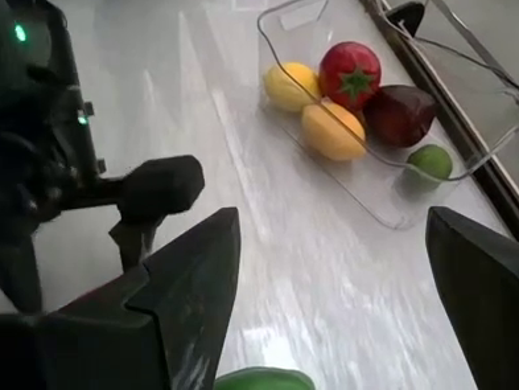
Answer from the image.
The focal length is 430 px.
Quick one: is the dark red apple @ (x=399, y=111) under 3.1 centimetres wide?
No.
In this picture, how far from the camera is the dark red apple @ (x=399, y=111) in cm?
46.3 centimetres.
